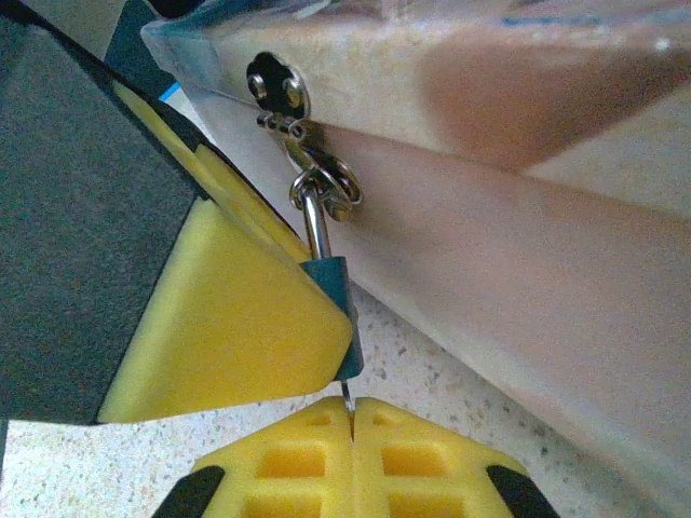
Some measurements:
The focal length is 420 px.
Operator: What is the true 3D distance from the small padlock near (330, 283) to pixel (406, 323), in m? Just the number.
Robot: 0.094
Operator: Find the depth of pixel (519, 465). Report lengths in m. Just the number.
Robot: 0.064
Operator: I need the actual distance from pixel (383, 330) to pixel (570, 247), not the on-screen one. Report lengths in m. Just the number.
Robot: 0.121
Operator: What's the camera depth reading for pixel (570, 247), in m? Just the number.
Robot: 0.060
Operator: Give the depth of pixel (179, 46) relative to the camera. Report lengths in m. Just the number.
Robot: 0.114
